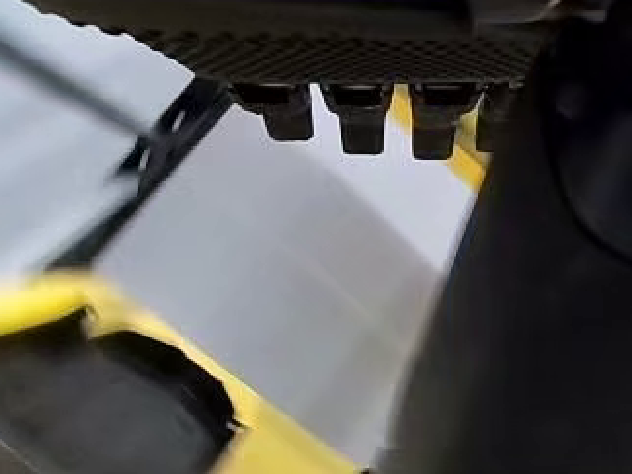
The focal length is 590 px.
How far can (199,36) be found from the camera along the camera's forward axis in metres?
0.075

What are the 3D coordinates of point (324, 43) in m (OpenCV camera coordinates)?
(0.001, -0.026, 0.077)

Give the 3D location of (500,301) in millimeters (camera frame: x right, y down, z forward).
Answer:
(22, 8, 71)

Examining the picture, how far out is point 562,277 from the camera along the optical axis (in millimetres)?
65

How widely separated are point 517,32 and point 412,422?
0.057m

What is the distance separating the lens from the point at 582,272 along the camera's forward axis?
6.3 cm

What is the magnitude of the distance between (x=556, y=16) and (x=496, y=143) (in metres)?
0.018

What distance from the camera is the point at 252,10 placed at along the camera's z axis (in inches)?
2.44

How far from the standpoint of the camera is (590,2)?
0.055 metres

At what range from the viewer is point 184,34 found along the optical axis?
7.4 centimetres

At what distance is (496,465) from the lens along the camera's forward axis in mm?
76

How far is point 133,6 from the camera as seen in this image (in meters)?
0.065

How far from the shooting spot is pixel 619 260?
0.061m

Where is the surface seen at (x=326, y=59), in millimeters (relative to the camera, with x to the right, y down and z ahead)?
(2, -26, 84)
